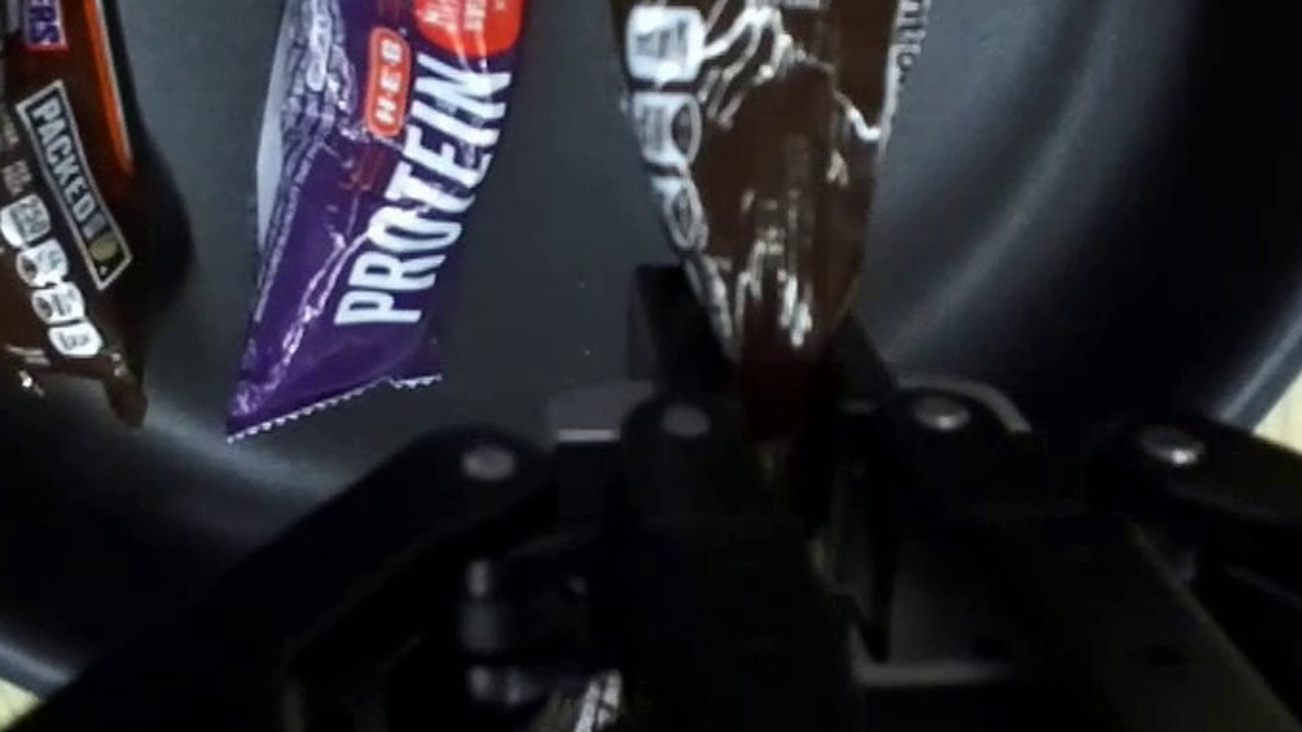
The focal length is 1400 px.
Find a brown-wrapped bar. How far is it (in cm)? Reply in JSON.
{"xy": [776, 14], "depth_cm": 13.1}
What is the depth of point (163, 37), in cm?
25.3
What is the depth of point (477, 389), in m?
0.30
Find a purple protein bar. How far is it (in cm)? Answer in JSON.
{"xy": [422, 50], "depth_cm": 21.6}
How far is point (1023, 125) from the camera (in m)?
0.27
